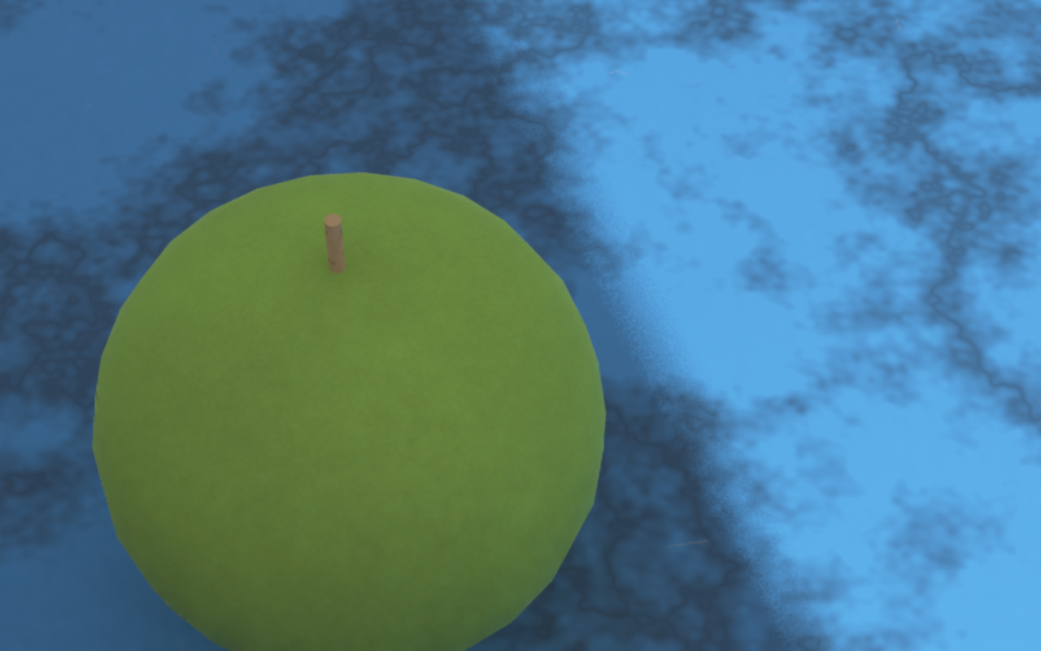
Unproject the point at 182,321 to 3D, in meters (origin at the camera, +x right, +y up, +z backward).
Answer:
(-0.051, 0.001, -0.296)

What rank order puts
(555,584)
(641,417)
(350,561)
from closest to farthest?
1. (350,561)
2. (555,584)
3. (641,417)

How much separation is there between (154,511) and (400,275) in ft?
0.167

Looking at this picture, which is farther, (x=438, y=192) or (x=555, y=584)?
(x=555, y=584)

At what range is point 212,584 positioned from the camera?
0.296 metres

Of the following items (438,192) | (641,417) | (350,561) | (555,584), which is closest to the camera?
(350,561)

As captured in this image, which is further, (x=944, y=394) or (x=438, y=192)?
(x=944, y=394)

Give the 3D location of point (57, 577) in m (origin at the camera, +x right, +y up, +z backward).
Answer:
(-0.082, -0.045, -0.350)

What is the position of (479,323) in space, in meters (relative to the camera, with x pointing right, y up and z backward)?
(-0.006, 0.000, -0.295)

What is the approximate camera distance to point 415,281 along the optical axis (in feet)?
0.969

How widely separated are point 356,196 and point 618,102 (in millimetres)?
133

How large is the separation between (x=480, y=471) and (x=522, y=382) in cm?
1.5

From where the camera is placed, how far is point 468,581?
296mm

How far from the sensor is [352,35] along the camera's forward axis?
44.3cm

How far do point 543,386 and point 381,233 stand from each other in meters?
0.034

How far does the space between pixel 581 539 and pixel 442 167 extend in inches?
3.86

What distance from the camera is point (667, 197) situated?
411 millimetres

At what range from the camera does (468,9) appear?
1.473 feet

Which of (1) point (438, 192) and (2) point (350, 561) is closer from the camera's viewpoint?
(2) point (350, 561)

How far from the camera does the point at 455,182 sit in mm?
414

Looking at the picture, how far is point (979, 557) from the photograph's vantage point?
35.4 centimetres

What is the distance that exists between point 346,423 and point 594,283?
121 mm

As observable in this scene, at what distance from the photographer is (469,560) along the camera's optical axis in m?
0.294
